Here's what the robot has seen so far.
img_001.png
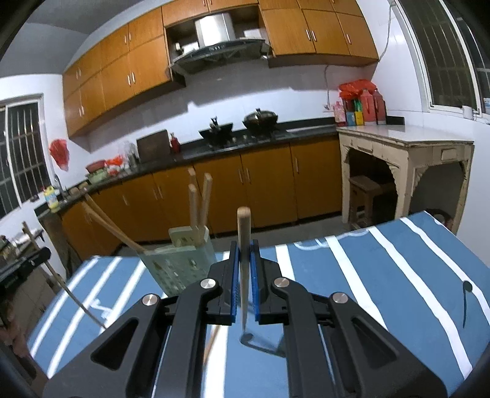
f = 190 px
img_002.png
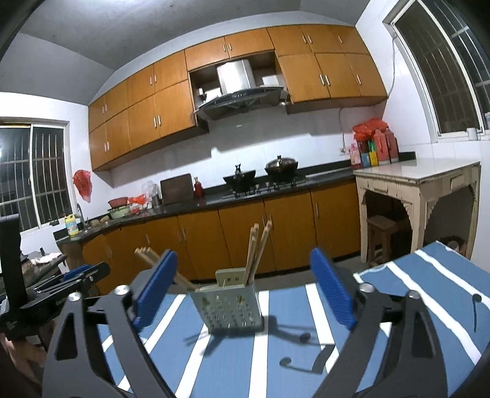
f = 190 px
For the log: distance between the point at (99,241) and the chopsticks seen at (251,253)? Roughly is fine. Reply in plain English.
The vector from the point at (99,241) to the chopsticks seen at (251,253) has a length of 1.8 m.
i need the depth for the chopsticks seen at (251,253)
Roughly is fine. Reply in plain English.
Seen from the camera, the chopsticks seen at (251,253) lie at a depth of 0.3 m.
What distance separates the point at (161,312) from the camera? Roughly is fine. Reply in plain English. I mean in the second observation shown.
The distance between the lens and the point at (161,312) is 0.4 m.
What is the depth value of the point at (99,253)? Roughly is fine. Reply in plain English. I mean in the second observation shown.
The distance from the camera to the point at (99,253) comes out to 1.3 m.
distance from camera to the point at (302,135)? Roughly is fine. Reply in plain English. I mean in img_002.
From where the picture was taken, the point at (302,135) is about 1.9 m away.
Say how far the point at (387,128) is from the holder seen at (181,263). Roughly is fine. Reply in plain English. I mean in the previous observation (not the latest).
distance from the point at (387,128) to the holder seen at (181,263) is roughly 1.3 m
